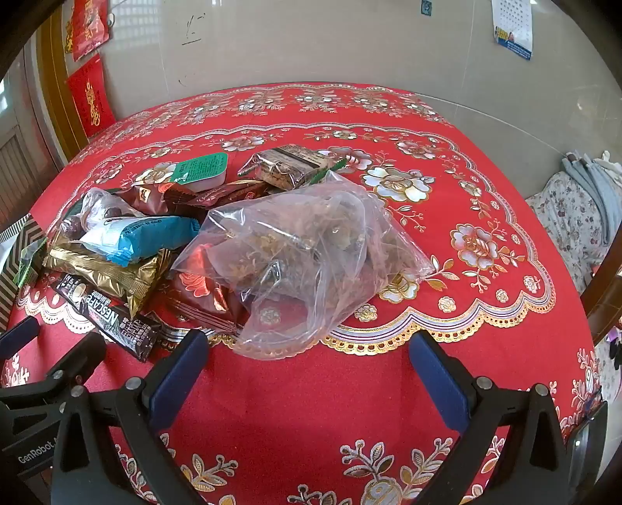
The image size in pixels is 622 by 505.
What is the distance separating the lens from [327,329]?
11.4 centimetres

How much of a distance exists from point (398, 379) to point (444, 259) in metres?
0.088

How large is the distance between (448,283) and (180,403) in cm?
15.9

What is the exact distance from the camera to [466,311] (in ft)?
0.399

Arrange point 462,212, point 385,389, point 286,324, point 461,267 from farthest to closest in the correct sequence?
point 462,212 > point 461,267 > point 286,324 > point 385,389

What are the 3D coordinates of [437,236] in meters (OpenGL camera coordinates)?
(0.095, 0.019, -0.158)

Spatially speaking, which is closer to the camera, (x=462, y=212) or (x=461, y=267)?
(x=461, y=267)

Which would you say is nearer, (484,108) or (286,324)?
(286,324)

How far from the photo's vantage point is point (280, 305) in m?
0.125

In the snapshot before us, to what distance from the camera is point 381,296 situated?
0.130 meters

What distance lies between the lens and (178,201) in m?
0.136

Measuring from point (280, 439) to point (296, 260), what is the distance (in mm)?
82

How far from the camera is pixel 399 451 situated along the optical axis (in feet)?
0.263

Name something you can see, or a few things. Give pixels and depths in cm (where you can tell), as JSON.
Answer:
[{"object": "green-lidded cup", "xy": [202, 171], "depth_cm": 17.8}, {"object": "brown wrapped block", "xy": [287, 163], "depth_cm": 16.4}, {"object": "floral cushion", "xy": [572, 221]}, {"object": "clear plastic bag", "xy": [306, 256]}]

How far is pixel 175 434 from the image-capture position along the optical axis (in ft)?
0.269

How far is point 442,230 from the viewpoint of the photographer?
16.1cm

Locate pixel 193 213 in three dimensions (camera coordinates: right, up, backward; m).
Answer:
(-0.073, 0.031, -0.138)

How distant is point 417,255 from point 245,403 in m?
0.131
